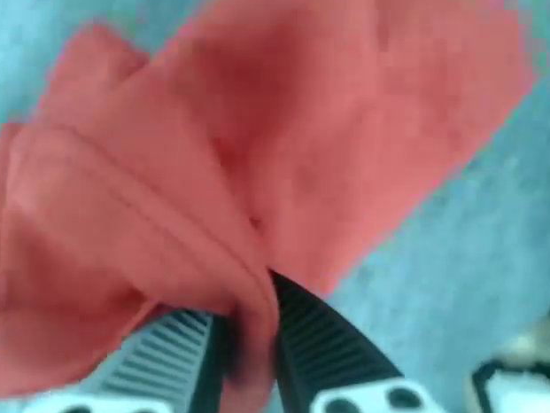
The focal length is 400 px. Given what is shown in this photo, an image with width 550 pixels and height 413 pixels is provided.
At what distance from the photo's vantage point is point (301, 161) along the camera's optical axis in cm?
17.0

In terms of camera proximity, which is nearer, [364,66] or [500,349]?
[364,66]

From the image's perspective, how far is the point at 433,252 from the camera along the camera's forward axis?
19.5cm

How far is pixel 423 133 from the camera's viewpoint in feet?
0.555

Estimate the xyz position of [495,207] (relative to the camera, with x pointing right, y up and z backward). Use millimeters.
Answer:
(104, -1, -189)

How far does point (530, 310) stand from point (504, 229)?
0.157 feet

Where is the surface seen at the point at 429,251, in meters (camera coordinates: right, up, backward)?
(0.075, -0.022, -0.195)

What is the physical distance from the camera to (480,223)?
7.54 inches

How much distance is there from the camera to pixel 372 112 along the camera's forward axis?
0.166 meters

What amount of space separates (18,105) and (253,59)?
0.346ft

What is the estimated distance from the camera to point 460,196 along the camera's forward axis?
0.615ft

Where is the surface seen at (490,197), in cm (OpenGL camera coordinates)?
(10.1, 0.4, -18.8)

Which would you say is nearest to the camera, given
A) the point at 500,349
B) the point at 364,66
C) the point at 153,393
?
the point at 153,393

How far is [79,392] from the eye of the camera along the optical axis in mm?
75

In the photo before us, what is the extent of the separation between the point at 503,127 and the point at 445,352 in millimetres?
117

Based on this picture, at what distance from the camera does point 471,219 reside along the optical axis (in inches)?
7.51

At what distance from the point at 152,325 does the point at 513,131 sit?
6.74 inches

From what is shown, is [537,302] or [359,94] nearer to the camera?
[359,94]

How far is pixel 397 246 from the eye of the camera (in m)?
0.194

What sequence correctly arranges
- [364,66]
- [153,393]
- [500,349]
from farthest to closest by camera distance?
[500,349]
[364,66]
[153,393]

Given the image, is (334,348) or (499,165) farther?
(499,165)

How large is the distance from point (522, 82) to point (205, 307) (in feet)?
0.522

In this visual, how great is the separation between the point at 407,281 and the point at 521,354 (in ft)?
0.256
